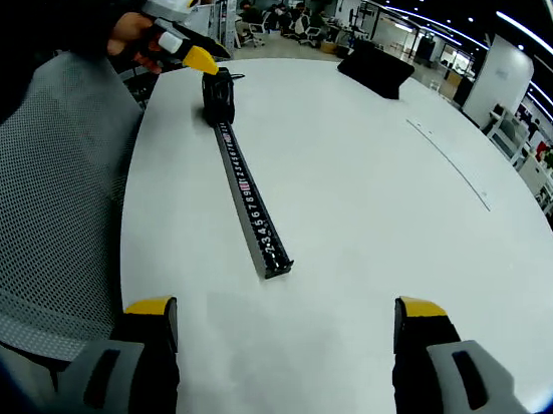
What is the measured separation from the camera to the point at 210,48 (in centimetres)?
23.9

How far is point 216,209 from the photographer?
22.4 centimetres

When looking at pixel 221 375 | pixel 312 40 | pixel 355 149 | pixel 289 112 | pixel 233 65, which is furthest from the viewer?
pixel 312 40

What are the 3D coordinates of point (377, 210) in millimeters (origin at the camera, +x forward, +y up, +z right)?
(244, -4, 126)

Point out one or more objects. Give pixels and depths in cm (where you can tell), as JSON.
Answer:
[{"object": "grey mesh chair", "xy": [41, 207]}, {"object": "blade", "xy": [246, 190], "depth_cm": 22.7}, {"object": "case", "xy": [219, 95], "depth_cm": 28.1}]

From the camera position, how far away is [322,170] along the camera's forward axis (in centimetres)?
27.5

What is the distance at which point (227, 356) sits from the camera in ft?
0.455

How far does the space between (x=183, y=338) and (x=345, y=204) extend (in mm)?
222

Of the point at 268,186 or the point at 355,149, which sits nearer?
the point at 268,186

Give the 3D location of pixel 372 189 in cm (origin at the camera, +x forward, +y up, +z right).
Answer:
(26.4, 2.2, 12.9)

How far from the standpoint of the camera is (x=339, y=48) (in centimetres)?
334.0

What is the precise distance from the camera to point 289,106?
0.379 meters

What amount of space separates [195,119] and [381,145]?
0.331 meters

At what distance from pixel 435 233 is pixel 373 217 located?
103 millimetres

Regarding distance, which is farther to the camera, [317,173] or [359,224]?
[317,173]

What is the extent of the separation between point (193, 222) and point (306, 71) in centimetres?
56.5

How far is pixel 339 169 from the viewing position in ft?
0.921

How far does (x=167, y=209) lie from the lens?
217 millimetres
